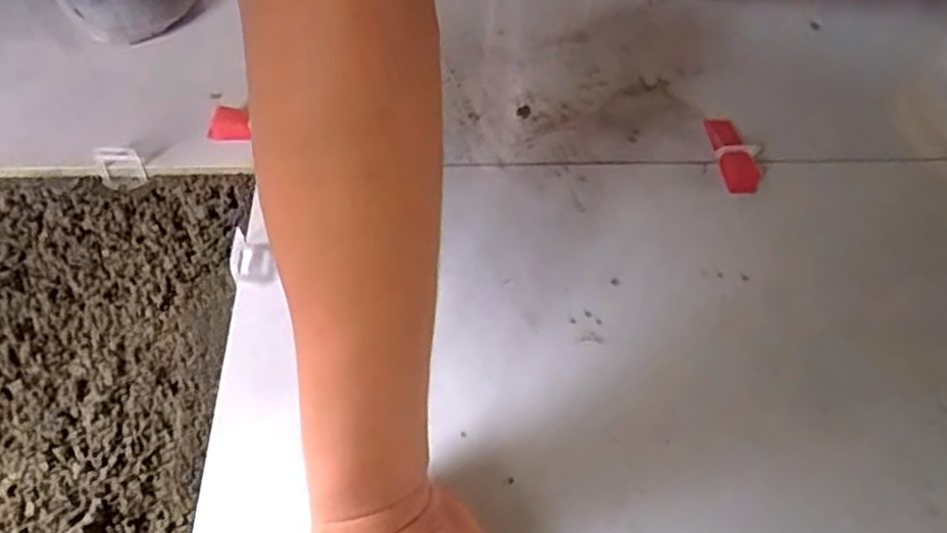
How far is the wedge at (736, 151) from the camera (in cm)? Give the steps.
Edge pixels: (724, 118), (751, 193)
Actual size ≈ 5.8 cm
Size in pixels = √((751 − 724)² + (193 − 118)²) = 80 px
Focal length ≈ 690 px
Depth = focal length × actual size ÷ size in pixels = 690 × 5.8 ÷ 80 = 50.0 cm
